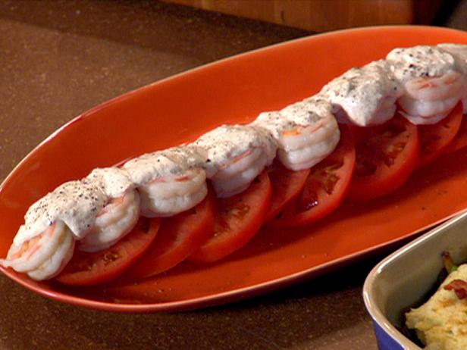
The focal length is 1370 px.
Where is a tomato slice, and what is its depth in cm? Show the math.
Pixel: (321, 186)
Edge pixels: (290, 226), (353, 142)
Size in pixels = sqrt((353 - 290)^2 + (226 - 142)^2) = 105 px
True size ≈ 6.3 cm
Depth = focal length * true size / size in pixels = 1370 * 6.3 / 105 = 82.2 cm
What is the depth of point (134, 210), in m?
0.77
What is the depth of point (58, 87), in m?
1.01
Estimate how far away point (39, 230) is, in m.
0.76
